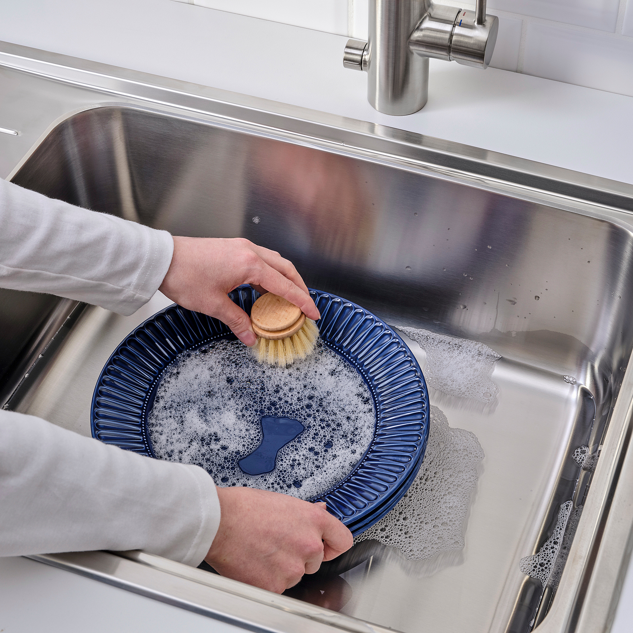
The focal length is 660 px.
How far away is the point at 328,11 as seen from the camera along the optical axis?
904 mm

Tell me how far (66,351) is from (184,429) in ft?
0.74

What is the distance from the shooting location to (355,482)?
0.65 meters

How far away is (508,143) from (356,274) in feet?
0.80

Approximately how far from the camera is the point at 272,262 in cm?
72

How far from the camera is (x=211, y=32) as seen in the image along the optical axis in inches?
37.0

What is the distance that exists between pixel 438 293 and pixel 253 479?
33 cm

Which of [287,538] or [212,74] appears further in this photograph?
[212,74]

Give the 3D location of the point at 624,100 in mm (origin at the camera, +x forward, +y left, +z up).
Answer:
(800, -373, 261)

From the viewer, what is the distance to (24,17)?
96 cm

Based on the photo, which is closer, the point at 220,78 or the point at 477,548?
the point at 477,548

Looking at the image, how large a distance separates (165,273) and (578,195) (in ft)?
1.46

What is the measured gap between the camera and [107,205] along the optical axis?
0.91 meters

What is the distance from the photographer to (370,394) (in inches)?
28.9

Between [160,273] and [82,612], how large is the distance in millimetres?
336

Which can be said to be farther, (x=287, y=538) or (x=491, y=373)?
(x=491, y=373)

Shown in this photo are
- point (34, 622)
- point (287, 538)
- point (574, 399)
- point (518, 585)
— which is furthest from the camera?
point (574, 399)

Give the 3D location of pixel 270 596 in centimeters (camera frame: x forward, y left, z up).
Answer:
(46, 3, -20)

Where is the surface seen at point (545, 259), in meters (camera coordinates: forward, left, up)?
(0.74, -0.26, 0.06)

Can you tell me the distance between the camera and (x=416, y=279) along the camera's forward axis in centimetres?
83

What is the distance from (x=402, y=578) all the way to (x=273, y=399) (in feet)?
0.76

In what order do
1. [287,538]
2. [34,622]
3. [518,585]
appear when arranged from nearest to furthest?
[34,622] < [287,538] < [518,585]

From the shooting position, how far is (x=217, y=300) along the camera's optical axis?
0.69 metres
